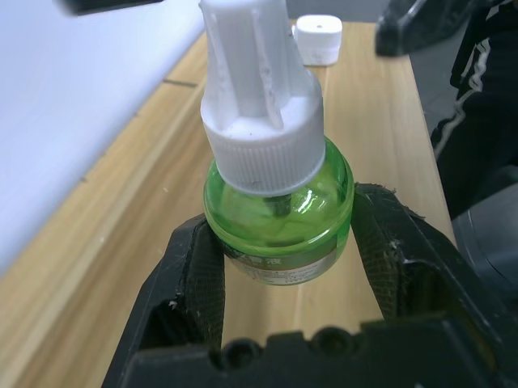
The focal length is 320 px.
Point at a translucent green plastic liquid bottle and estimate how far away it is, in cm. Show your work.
Location: (270, 242)
Edge pixels: (214, 230), (352, 203)
Apparent span = √((352 - 214)² + (230 - 203)²) = 141 px
True span ≈ 3.7 cm
Distance = focal length · true span / apparent span = 320 · 3.7 / 141 = 8.4 cm
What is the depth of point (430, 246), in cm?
6.7
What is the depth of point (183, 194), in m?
0.233
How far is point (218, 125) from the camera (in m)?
0.065
